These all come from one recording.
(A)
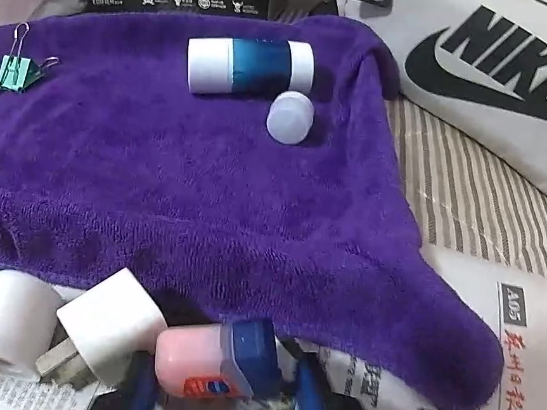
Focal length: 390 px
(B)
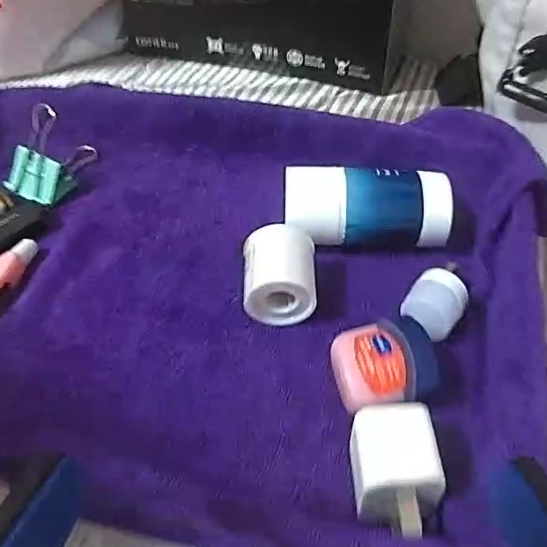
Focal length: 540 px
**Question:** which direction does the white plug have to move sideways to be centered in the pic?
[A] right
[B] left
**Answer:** B

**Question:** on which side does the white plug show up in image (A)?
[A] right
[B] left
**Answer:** B

